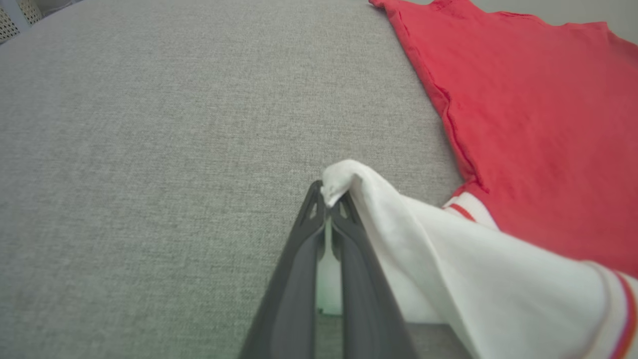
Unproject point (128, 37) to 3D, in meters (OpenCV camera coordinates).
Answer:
(-0.156, -0.110, 0.193)

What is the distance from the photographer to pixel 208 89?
0.514 ft

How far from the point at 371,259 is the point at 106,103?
0.589 feet

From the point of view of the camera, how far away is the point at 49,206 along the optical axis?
0.11m

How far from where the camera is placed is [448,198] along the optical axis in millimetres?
124

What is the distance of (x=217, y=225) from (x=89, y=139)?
9.4cm

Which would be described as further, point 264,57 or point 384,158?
point 264,57

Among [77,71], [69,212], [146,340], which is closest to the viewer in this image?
[146,340]

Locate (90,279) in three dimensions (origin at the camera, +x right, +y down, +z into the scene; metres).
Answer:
(-0.092, 0.044, 0.094)

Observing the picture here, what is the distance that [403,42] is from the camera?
0.663 feet

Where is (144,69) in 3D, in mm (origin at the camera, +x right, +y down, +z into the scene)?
(-121, -72, 167)

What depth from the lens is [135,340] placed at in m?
0.09

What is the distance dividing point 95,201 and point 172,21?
17.9 cm

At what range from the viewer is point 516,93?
0.17 m

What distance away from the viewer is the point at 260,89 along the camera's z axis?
0.16m

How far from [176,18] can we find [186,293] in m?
0.24

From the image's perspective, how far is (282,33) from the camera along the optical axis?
203mm

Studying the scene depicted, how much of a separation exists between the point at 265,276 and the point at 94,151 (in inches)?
4.54

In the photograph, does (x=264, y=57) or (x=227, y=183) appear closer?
(x=227, y=183)

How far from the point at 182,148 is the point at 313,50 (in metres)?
0.12

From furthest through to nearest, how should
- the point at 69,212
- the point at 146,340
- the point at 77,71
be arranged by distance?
the point at 77,71 → the point at 69,212 → the point at 146,340

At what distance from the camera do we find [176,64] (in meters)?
0.17

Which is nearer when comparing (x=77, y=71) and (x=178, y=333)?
(x=178, y=333)
